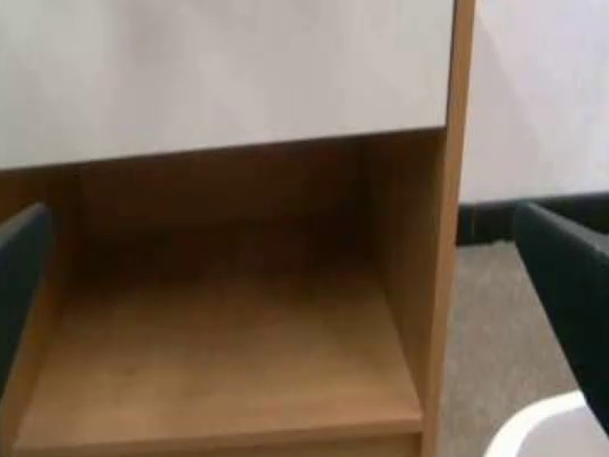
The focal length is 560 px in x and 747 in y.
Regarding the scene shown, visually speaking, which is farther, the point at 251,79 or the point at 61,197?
the point at 61,197

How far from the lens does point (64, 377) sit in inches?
21.64

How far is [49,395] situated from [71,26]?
30.9 cm

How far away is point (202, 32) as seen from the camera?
1.183 ft

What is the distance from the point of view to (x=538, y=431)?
227mm

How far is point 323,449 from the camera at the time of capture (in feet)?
1.752

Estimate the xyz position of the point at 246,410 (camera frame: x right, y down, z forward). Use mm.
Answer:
(-55, 128, 525)

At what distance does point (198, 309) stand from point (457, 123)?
0.334m

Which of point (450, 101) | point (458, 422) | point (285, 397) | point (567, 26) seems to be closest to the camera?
point (450, 101)

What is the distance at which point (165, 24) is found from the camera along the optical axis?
1.165ft

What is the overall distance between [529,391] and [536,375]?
0.024 meters

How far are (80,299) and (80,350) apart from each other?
0.073m

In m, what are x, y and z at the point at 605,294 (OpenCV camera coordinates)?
(0.048, 0.008, 0.098)

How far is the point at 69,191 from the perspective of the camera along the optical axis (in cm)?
65.9

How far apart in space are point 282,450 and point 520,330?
1.131 feet

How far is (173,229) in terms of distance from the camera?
74.3 cm

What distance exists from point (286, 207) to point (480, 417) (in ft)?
0.989

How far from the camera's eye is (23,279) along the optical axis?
101mm

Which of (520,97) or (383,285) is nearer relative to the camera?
(383,285)

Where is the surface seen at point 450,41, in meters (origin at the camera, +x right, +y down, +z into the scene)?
(0.096, -0.094, 0.389)

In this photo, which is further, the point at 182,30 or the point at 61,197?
the point at 61,197

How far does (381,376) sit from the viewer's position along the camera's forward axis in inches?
21.73

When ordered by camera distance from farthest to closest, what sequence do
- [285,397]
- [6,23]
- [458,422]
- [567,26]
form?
1. [567,26]
2. [458,422]
3. [285,397]
4. [6,23]
